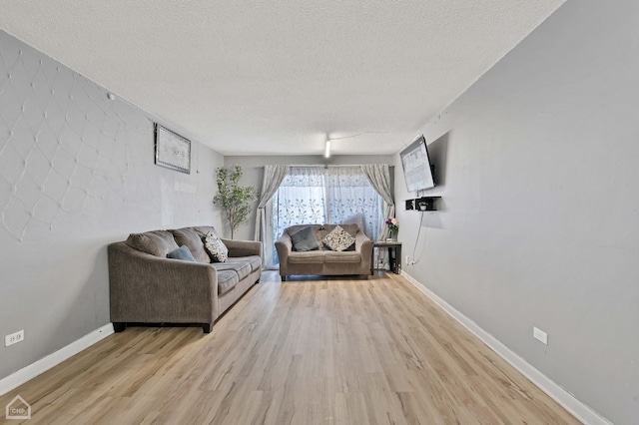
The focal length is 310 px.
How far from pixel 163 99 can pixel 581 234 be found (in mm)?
3795

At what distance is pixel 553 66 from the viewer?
6.40ft

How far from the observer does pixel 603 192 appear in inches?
62.8

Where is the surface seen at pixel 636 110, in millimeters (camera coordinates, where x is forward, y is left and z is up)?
(1435, -1456, 470)

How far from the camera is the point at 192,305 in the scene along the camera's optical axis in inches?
121

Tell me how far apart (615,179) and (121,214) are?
391 centimetres

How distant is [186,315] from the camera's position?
310 cm

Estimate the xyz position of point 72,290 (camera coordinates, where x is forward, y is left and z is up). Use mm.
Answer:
(2617, 2071, -657)

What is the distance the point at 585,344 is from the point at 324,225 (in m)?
4.84

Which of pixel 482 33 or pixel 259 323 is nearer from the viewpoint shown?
pixel 482 33

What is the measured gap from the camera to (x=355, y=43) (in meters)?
2.30

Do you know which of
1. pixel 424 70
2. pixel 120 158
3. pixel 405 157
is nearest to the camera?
pixel 424 70

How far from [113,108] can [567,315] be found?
13.6 ft

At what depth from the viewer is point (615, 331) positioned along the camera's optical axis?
60.2 inches

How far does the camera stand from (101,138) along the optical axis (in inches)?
118

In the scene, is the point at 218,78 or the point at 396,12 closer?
the point at 396,12

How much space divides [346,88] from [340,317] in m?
2.41

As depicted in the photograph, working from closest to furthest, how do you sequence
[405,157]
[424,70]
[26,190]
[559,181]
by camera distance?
[559,181] < [26,190] < [424,70] < [405,157]

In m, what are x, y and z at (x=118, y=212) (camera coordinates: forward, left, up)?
(3.20, 2.06, 0.01)

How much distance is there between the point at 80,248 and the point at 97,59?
1583mm

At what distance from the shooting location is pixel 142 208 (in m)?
3.63

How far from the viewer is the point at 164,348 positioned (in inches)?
107

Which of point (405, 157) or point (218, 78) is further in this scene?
point (405, 157)
